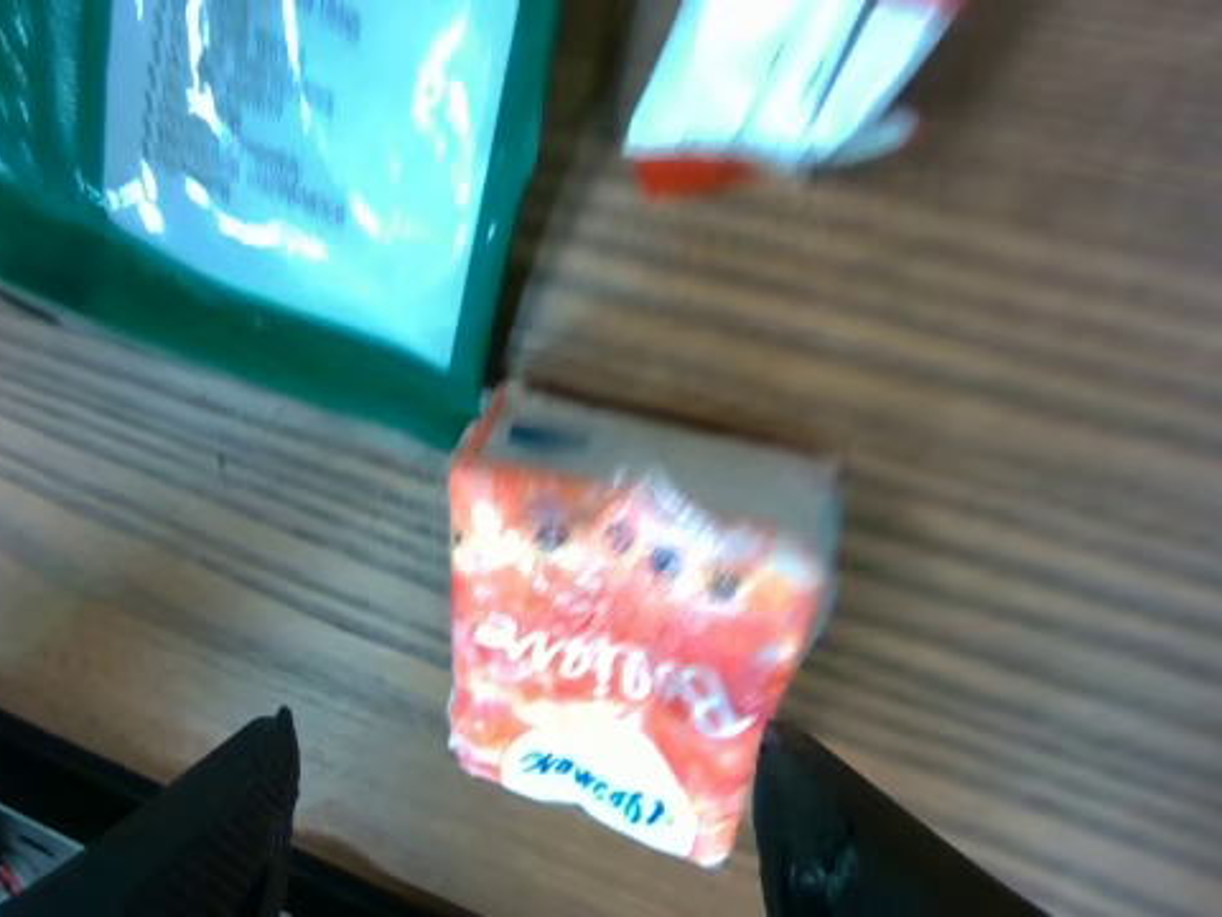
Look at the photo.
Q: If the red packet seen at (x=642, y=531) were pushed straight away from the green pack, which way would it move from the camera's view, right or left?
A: right
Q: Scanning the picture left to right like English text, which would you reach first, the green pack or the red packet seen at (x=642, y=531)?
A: the green pack
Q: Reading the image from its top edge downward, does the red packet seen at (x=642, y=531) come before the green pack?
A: no
